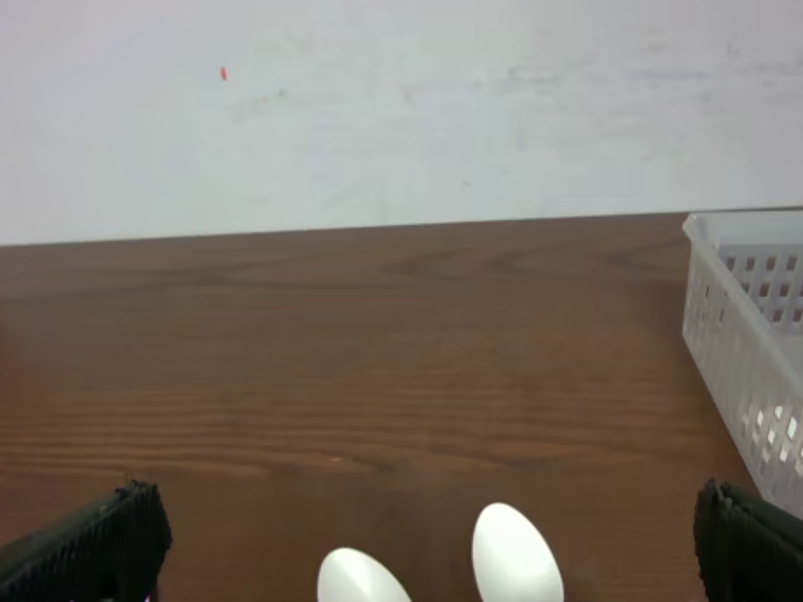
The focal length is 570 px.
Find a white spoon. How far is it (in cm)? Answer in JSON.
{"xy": [517, 576], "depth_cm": 25.0}
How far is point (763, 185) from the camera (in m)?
0.589
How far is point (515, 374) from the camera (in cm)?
39.1
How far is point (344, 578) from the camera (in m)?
0.251
